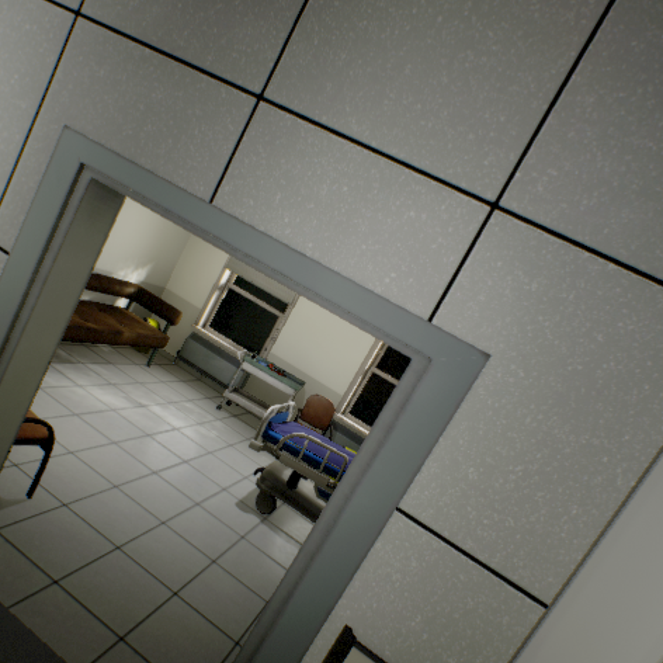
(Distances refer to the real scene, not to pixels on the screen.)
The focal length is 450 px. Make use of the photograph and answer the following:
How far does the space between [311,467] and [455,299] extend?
300 cm

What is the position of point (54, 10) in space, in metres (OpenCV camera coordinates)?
(-1.15, -1.31, 1.97)

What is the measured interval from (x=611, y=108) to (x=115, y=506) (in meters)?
3.61

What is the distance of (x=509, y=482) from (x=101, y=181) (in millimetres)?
1877

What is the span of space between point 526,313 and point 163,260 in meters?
6.65

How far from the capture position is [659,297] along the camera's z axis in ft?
4.40

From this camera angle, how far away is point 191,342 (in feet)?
23.4

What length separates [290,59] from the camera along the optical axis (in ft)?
5.55

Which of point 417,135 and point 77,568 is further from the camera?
point 77,568

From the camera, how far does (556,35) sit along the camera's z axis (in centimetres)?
148

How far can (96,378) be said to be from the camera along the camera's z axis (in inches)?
204

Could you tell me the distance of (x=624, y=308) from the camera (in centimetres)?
136

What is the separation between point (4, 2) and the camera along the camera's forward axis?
2.04 metres

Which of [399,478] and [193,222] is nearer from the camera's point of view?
[399,478]

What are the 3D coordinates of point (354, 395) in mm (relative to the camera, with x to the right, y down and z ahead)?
(343, 986, 6669)

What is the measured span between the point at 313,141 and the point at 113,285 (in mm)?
5306

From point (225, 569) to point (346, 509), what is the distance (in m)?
2.23

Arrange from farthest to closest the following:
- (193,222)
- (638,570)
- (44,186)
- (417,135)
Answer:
(44,186) > (193,222) > (417,135) > (638,570)

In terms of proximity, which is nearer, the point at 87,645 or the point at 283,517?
the point at 87,645

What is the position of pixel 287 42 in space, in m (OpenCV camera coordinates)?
(-0.16, -1.01, 1.70)

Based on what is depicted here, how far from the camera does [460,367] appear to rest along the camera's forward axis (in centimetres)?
143

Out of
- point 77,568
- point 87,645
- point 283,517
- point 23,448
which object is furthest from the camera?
point 283,517

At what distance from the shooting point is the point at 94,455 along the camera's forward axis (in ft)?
12.1
